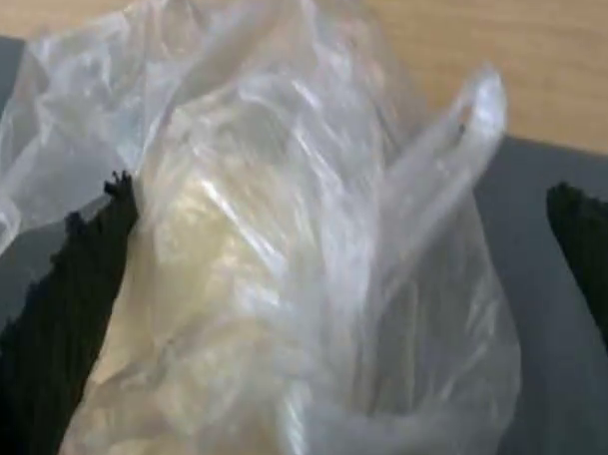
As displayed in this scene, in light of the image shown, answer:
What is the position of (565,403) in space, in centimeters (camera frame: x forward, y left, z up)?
(13.2, -7.0, -3.5)

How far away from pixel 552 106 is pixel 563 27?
2.02 inches

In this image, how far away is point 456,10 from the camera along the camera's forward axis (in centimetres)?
24.4

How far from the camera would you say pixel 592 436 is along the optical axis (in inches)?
4.98

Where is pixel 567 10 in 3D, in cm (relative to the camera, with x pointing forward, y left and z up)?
(23.4, -13.0, 8.0)

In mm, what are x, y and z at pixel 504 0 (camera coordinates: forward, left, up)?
(244, -103, 87)

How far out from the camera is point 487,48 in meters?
0.223

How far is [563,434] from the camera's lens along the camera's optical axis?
0.418 feet

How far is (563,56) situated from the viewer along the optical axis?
214mm

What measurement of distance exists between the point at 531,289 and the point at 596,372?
0.080 feet

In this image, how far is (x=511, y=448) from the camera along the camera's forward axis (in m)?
0.127

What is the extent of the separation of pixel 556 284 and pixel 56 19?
278 millimetres

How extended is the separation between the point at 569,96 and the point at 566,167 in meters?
0.036

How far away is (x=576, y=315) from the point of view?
145 millimetres

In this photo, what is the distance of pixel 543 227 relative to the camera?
163mm

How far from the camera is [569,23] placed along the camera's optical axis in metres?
0.228
